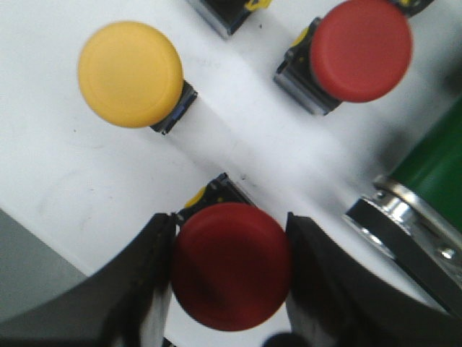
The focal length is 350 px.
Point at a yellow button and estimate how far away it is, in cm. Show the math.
Location: (131, 71)
Opposite edges: (78, 74), (182, 74)
Size in the image = 182 - 78 = 104 px
True size ≈ 3.8 cm
Distance from the camera = focal length · true size / size in the image = 350 · 3.8 / 104 = 12.8 cm
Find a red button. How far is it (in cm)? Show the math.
Location: (362, 47)
Opposite edges: (310, 50), (411, 50)
Size in the image = 411 - 310 = 101 px
True size ≈ 3.8 cm
Distance from the camera = focal length · true size / size in the image = 350 · 3.8 / 101 = 13.2 cm
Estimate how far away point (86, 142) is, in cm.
20.6
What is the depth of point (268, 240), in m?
0.11
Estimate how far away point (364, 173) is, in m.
0.22
